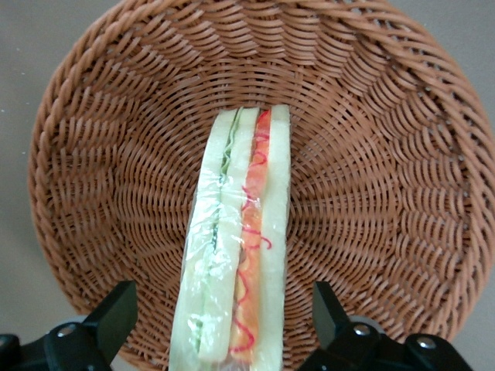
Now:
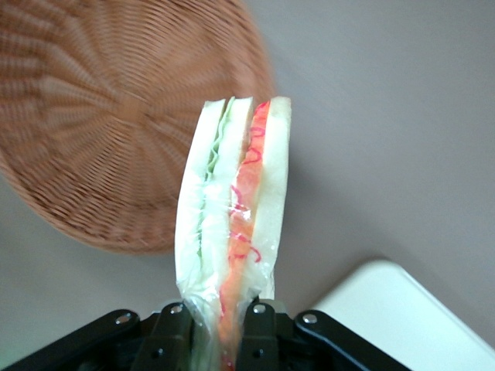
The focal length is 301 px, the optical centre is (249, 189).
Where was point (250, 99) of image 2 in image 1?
moved
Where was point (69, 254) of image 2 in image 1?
hidden
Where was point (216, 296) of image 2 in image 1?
moved
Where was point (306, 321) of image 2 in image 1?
on the gripper
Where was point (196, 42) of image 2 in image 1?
[363, 152]
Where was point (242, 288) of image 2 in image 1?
moved
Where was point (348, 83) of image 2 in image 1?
out of view
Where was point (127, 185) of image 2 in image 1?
hidden
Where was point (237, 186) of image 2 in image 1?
moved
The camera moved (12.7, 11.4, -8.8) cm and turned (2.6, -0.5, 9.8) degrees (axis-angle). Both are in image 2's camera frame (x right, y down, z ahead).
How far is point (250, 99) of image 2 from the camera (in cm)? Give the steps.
Same point in image 1: it moved, so can't triangulate
Depth by eye: about 16.3 cm
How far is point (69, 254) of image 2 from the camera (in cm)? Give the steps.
Same point in image 1: hidden, so can't triangulate
Depth by eye: about 38.6 cm
